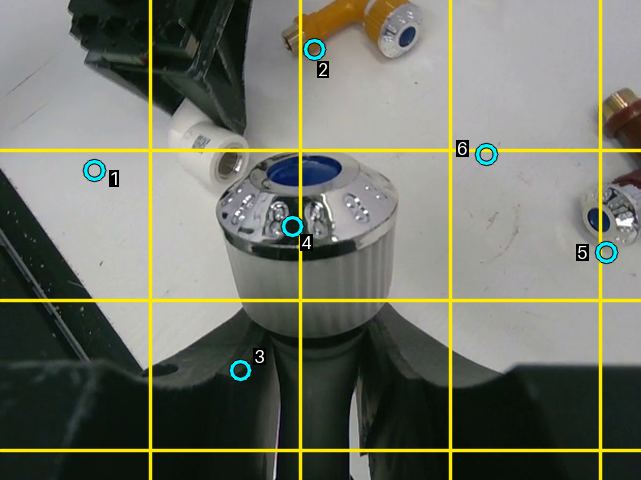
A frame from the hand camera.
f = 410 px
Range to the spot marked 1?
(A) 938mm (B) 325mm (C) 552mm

B

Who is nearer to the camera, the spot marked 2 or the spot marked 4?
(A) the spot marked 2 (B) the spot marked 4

B

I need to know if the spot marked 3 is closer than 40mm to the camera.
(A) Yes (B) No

B

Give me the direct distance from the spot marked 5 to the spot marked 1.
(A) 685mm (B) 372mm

B

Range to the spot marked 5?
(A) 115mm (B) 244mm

B

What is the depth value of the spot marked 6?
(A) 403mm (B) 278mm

B

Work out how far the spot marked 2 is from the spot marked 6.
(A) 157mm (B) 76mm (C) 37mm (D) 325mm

A

